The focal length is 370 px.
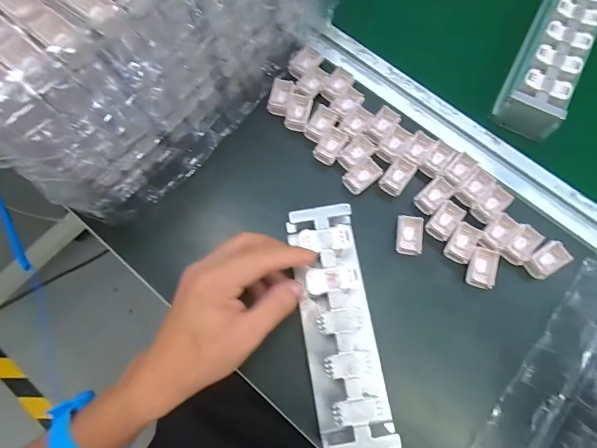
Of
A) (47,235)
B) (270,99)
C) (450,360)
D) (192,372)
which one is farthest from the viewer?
(47,235)

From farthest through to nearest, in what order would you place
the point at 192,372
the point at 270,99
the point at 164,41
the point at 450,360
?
1. the point at 270,99
2. the point at 450,360
3. the point at 164,41
4. the point at 192,372

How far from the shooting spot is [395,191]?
0.354 m

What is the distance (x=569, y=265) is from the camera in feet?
1.115

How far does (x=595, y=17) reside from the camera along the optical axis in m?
0.382

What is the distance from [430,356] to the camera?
337 mm

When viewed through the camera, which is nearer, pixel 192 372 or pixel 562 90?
pixel 192 372

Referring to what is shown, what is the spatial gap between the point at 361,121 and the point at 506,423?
29.9 cm

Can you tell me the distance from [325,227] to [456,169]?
15.2 centimetres

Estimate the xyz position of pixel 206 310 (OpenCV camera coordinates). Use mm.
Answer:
(-61, 57, 245)

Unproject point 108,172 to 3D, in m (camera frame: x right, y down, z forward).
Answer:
(-0.158, -0.043, 0.306)

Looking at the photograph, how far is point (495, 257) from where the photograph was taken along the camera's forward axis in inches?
13.20

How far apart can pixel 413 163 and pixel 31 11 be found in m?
0.320

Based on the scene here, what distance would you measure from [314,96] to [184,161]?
0.149 meters

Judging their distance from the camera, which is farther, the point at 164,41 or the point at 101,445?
the point at 164,41

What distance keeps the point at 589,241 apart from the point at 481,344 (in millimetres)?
146

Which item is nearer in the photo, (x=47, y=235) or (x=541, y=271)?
(x=541, y=271)

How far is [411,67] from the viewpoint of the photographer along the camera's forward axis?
0.569 meters

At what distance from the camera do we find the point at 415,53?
0.558 m

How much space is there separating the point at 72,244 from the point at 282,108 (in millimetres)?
891

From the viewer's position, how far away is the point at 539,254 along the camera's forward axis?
0.341m

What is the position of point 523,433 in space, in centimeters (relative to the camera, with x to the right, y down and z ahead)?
(18.1, 16.8, 29.7)

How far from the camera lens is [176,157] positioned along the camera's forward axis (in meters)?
0.348
